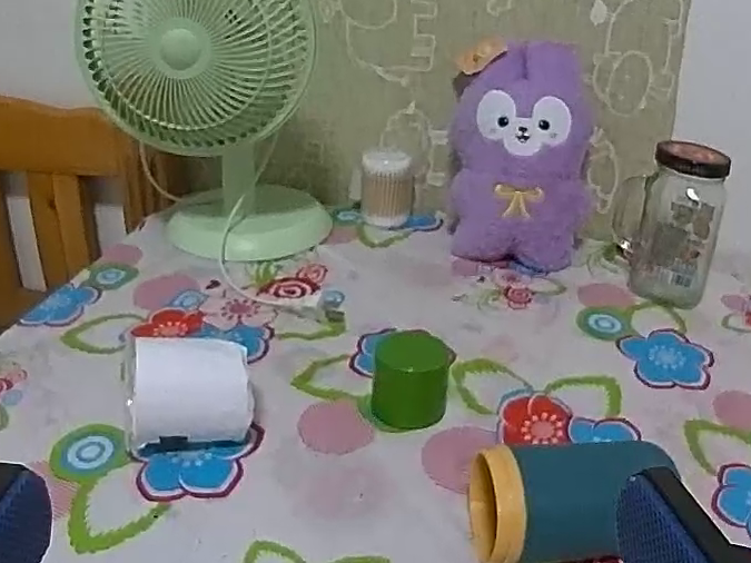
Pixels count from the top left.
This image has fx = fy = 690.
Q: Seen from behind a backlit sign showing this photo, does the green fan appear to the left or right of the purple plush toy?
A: right
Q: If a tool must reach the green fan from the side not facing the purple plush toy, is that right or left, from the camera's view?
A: left
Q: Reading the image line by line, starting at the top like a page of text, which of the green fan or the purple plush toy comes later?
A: the purple plush toy
